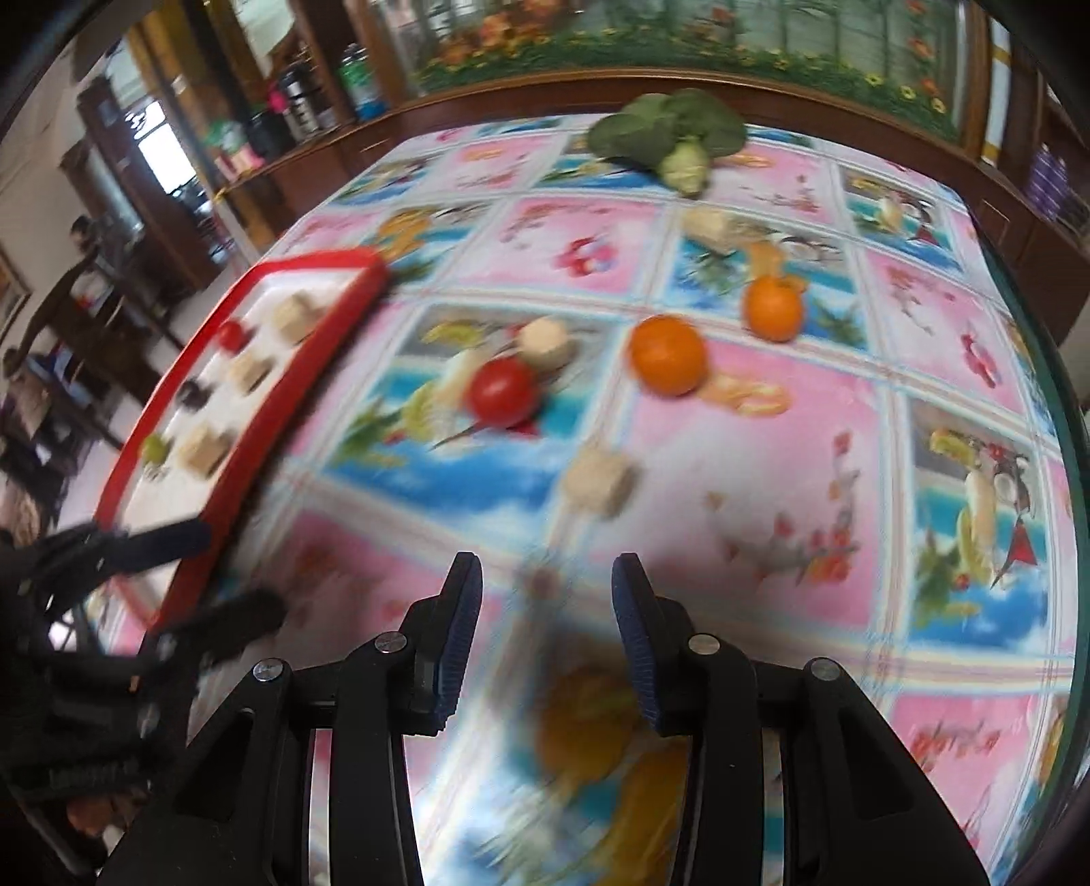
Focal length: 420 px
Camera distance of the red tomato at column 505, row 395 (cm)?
approx. 17.0 cm
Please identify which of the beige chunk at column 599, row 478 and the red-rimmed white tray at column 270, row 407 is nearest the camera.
the beige chunk
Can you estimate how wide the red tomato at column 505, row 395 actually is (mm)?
approx. 31 mm
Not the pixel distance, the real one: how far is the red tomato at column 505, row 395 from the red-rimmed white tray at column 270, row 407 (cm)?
approx. 13.8 cm
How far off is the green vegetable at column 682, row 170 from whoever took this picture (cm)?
approx. 25.1 cm
